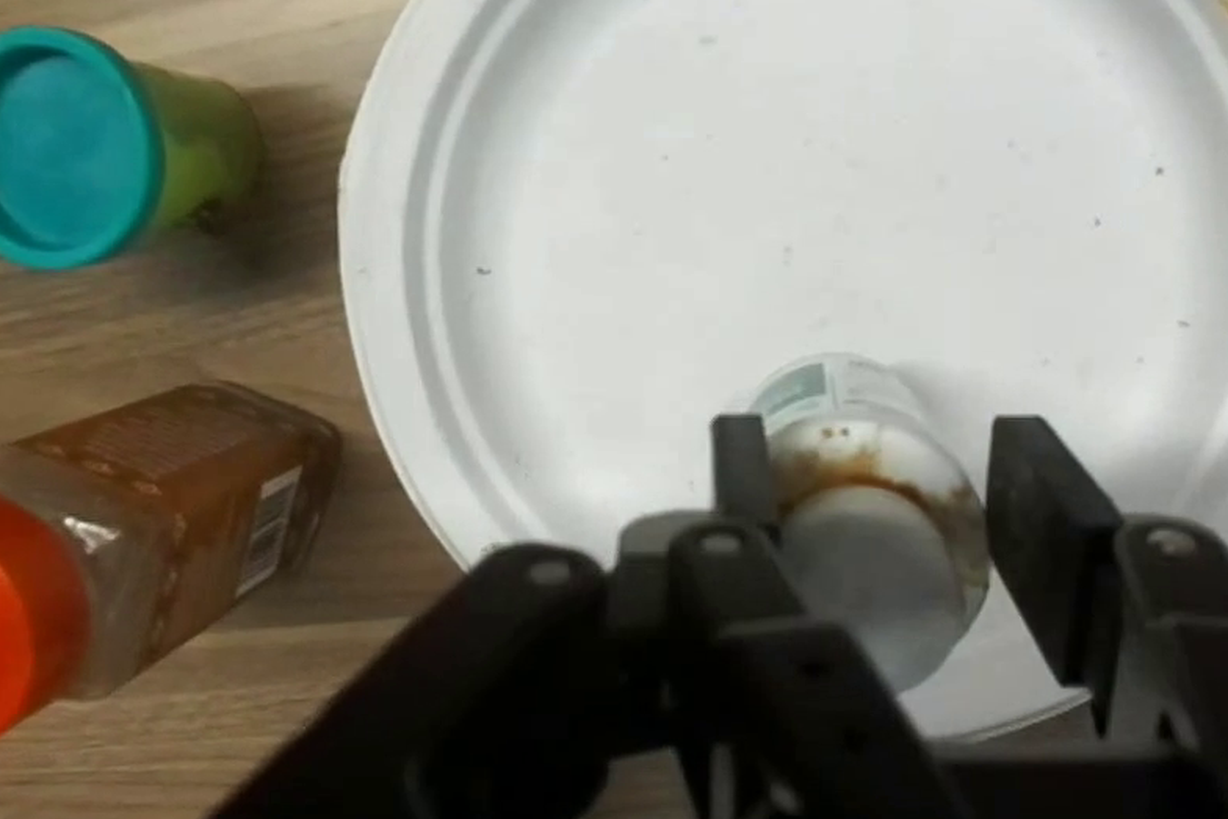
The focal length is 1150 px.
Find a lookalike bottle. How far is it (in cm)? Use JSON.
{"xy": [11, 594], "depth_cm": 19.6}
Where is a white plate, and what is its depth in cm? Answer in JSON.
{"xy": [860, 77], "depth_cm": 25.5}
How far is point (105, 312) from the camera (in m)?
0.306
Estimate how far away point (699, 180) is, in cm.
26.7
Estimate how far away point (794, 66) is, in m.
0.257
